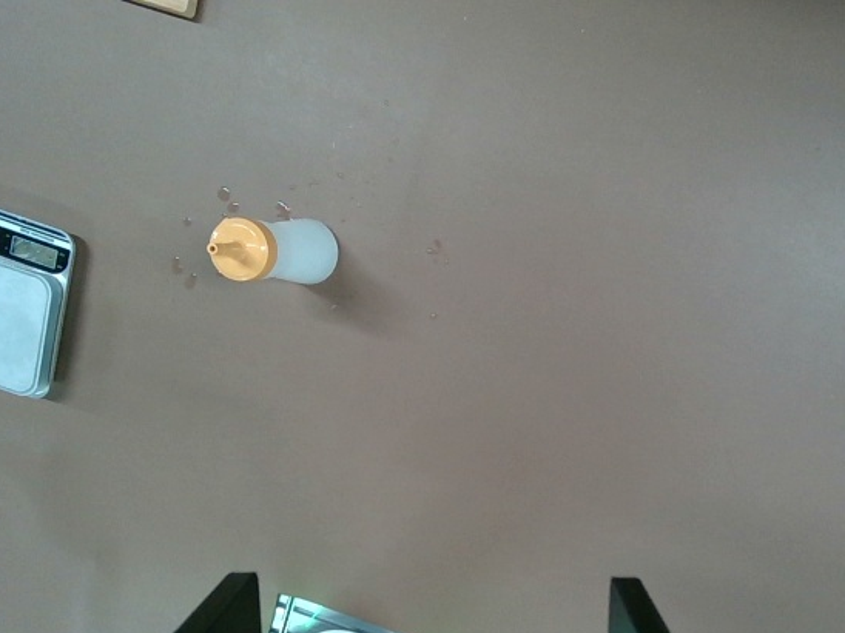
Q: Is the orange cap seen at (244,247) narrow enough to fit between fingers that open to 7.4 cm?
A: Yes.
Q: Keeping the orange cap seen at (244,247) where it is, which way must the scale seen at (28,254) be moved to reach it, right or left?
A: right
